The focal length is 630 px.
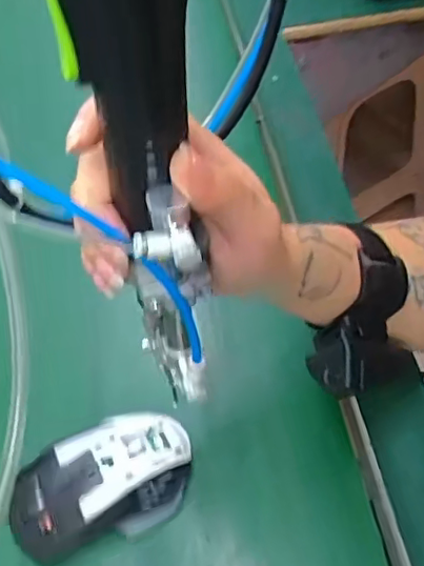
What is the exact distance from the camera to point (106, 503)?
1.223 feet

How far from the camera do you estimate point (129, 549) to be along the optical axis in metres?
0.398

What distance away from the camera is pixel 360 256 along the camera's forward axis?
1.209 ft

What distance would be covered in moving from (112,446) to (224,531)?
98 mm

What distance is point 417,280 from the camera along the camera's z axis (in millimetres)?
387

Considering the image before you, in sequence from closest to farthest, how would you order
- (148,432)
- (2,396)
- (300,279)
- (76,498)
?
(300,279)
(76,498)
(148,432)
(2,396)

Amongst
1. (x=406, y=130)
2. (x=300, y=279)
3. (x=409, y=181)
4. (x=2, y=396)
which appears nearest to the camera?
(x=300, y=279)

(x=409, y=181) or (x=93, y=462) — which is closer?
(x=93, y=462)

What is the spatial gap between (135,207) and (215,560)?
25.1 centimetres

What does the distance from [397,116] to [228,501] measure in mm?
1319

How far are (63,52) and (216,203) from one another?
7.7cm

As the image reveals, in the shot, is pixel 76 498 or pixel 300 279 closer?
pixel 300 279

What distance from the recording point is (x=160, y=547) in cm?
40.3

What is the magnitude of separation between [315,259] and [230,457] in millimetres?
168

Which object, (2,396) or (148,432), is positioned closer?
(148,432)

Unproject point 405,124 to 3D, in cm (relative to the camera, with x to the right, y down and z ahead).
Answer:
(49.4, -40.4, 157.9)

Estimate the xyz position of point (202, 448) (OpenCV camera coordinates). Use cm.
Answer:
(-0.6, 11.3, 43.1)

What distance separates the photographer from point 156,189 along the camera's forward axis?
0.242 metres

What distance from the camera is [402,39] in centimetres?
74.8

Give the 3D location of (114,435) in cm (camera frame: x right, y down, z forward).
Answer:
(-6.2, 9.6, 40.3)

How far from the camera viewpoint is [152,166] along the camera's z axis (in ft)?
0.834

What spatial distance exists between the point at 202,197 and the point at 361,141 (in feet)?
4.612

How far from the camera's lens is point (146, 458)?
0.399 meters
